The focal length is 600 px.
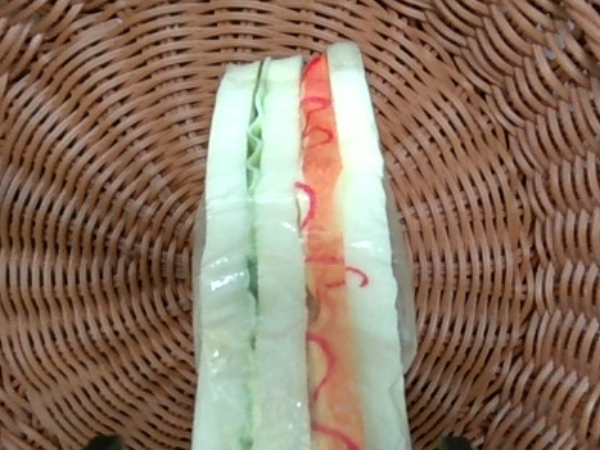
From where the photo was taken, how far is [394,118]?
221 millimetres

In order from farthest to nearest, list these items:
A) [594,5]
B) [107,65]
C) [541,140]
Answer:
[107,65]
[541,140]
[594,5]

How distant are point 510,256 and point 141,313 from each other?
0.472ft

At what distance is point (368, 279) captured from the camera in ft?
0.475

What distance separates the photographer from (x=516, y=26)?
19.2 cm

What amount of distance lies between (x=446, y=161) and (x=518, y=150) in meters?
0.026

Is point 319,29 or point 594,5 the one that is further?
point 319,29

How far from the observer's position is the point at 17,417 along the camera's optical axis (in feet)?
0.782

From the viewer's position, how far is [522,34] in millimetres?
191

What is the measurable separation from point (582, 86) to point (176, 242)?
0.153 m

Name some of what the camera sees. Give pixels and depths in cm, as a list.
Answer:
- basket (22, 239): 23.5 cm
- sandwich (297, 331): 13.8 cm

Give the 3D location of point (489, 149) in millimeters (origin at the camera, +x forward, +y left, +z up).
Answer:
(219, -70, 28)

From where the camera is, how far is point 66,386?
0.238 meters

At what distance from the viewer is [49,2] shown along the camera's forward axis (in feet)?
0.697

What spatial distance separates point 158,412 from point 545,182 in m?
0.173

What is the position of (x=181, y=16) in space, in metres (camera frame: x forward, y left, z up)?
(0.220, 0.042, 0.075)

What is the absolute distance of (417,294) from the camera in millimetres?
224

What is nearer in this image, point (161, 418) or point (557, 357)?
point (557, 357)
